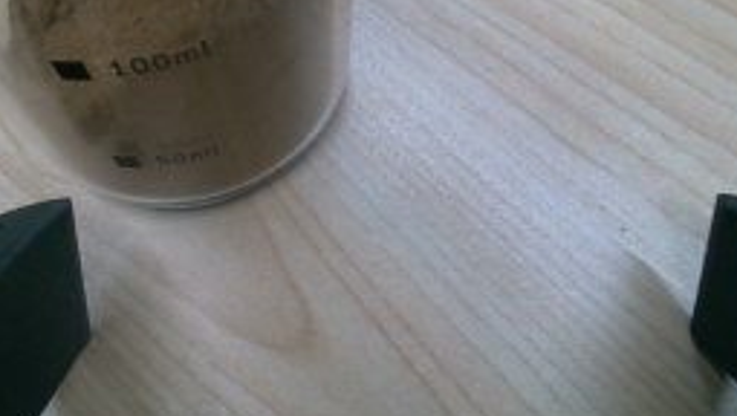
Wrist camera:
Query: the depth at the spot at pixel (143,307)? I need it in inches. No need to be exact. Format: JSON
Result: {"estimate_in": 4}
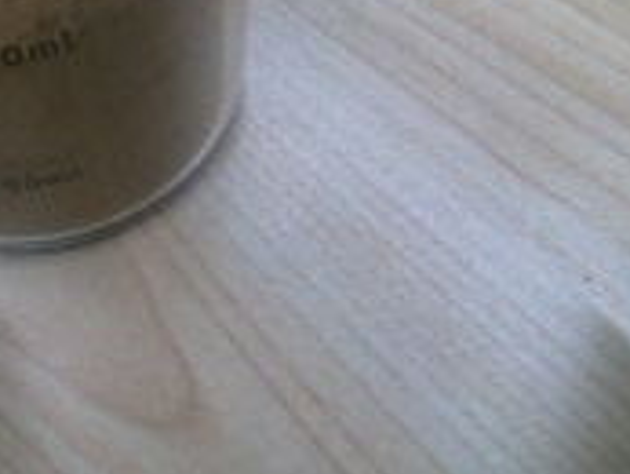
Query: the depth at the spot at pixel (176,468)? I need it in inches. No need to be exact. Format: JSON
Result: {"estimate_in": 4}
